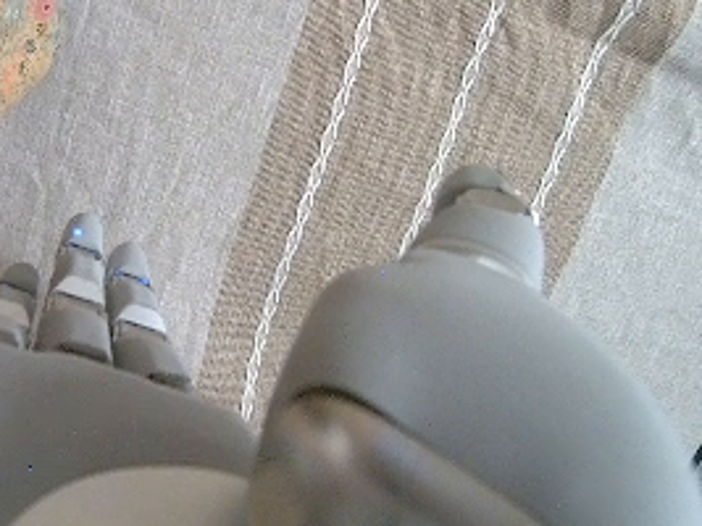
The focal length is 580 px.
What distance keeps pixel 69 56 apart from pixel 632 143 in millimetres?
525

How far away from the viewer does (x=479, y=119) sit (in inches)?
23.13

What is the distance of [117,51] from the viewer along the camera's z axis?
0.449 meters

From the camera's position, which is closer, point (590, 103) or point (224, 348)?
point (224, 348)

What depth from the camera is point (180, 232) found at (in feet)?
1.667

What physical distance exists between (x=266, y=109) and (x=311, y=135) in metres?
0.047

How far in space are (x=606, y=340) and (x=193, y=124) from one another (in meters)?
0.471

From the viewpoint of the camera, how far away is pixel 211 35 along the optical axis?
1.564 ft

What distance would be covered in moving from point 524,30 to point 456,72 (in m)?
0.066

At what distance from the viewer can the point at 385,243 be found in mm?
588

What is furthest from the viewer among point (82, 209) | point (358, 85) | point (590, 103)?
point (590, 103)

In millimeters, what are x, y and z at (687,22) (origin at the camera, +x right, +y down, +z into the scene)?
(279, -199, 613)

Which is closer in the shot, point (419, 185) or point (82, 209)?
point (82, 209)

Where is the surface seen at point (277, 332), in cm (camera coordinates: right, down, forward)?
(-7.4, 6.1, 57.1)

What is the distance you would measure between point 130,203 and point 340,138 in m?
0.198

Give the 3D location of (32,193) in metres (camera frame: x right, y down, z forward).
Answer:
(-0.271, -0.054, 0.449)

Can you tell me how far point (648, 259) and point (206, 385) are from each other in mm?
451

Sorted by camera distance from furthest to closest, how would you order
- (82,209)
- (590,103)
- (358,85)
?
1. (590,103)
2. (358,85)
3. (82,209)

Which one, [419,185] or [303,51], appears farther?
[419,185]

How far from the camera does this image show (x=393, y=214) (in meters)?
0.583

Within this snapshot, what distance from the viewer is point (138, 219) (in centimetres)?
49.0

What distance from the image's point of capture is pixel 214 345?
1.800ft

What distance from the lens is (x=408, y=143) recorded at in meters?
0.569
